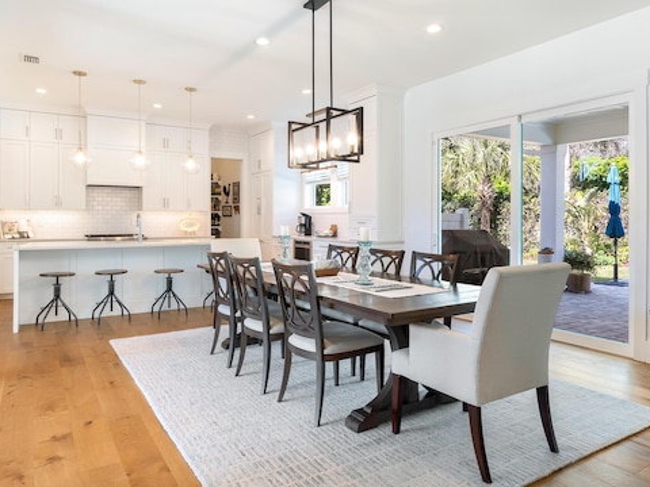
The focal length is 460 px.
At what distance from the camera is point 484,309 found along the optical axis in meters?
2.05

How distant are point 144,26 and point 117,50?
74 centimetres

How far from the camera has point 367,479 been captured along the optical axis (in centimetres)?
208

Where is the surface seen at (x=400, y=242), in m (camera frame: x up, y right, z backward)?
(0.01, 0.95, -5.97)

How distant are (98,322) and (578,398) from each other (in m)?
4.58

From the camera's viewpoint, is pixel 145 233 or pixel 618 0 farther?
pixel 145 233

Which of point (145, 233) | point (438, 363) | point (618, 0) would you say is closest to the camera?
point (438, 363)

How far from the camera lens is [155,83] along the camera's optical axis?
5.56 m

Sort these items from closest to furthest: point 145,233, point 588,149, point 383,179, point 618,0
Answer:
1. point 618,0
2. point 588,149
3. point 383,179
4. point 145,233

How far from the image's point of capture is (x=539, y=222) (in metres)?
4.75

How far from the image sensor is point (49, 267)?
16.1 feet

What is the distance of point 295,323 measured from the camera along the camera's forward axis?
2791mm

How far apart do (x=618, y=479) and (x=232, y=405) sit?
79.6 inches

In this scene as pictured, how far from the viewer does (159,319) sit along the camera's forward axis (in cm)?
519

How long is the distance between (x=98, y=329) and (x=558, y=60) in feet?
17.3

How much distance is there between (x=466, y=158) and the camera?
18.0 feet

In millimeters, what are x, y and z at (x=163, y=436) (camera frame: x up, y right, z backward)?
(-1050, -883, -2453)

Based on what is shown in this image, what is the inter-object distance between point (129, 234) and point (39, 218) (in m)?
1.33

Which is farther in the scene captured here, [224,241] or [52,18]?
[224,241]

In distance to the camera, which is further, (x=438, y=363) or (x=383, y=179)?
(x=383, y=179)

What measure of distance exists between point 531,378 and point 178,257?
4495 millimetres

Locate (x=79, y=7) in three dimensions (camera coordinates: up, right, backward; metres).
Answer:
(1.88, -1.96, -3.55)

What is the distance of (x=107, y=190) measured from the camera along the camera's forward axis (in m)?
7.36
